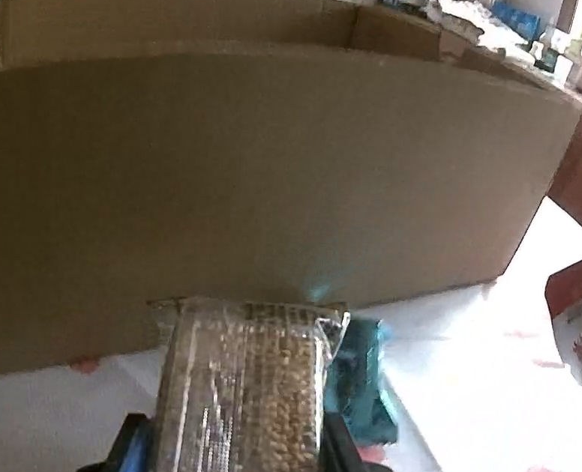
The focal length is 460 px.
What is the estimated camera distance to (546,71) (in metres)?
1.458

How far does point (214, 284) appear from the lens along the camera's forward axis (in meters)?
0.174

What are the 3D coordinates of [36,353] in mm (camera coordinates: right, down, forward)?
(-99, 44, 156)

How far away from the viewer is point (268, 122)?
14.0 cm

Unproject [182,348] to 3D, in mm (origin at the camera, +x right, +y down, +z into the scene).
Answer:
(-29, 30, 118)

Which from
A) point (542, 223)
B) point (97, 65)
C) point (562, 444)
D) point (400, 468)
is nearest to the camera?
point (97, 65)

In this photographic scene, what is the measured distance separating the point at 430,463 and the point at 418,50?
0.913 feet

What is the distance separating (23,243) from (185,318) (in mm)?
58

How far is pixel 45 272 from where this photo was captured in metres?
0.137

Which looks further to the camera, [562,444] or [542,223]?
[542,223]

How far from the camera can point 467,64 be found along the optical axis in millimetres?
277

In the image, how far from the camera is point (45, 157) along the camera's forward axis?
11.5 centimetres

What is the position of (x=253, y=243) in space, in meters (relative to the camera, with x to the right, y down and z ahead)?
(-0.014, 0.003, 0.170)

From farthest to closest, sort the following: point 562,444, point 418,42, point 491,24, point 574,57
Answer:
point 491,24
point 574,57
point 418,42
point 562,444

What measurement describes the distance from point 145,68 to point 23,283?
0.083m

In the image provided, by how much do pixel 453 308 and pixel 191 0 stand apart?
0.280 m

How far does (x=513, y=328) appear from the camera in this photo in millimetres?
243

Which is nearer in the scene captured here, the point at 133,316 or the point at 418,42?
the point at 133,316

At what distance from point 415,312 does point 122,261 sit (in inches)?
6.04

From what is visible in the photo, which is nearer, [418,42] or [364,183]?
[364,183]

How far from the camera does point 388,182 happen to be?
0.179 metres

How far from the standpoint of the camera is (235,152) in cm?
14.2

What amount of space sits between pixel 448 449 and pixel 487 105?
0.143 m
